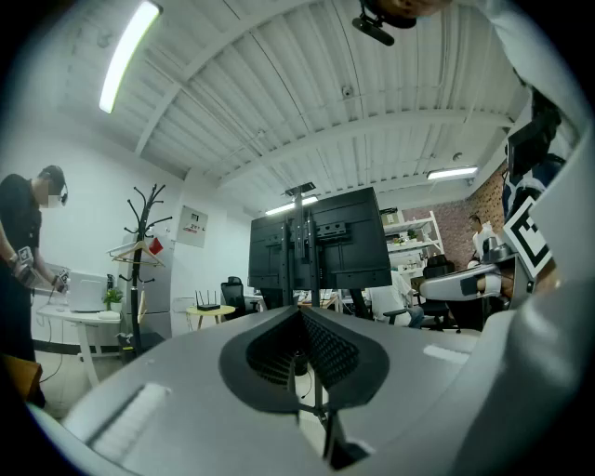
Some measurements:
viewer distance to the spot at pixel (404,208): 266.2 centimeters
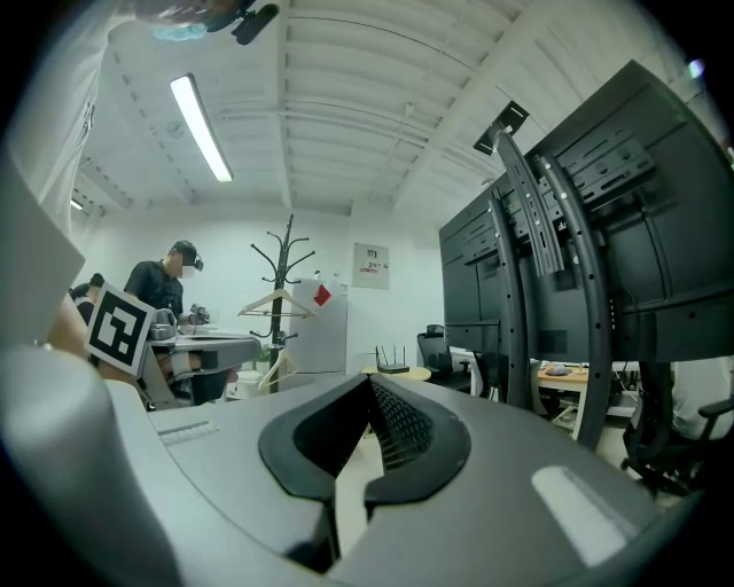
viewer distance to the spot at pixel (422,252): 254.5 centimeters
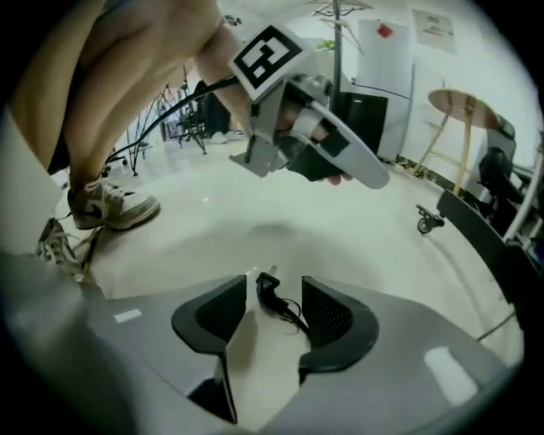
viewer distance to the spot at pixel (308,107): 8.4 centimeters
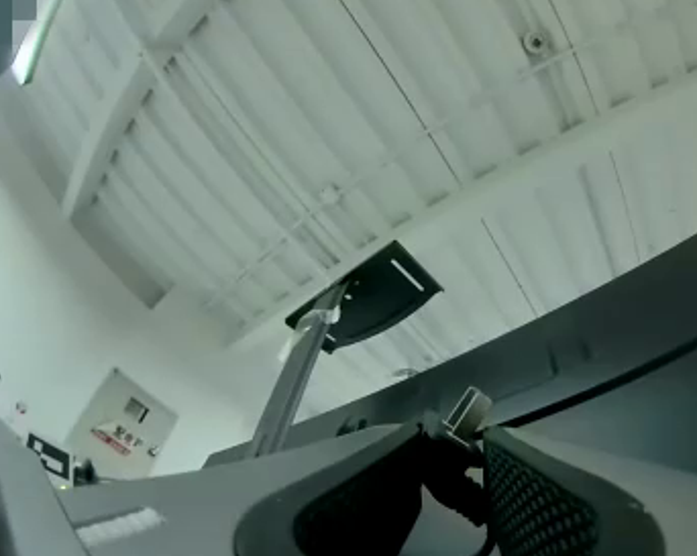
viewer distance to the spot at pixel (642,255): 124.5 centimeters
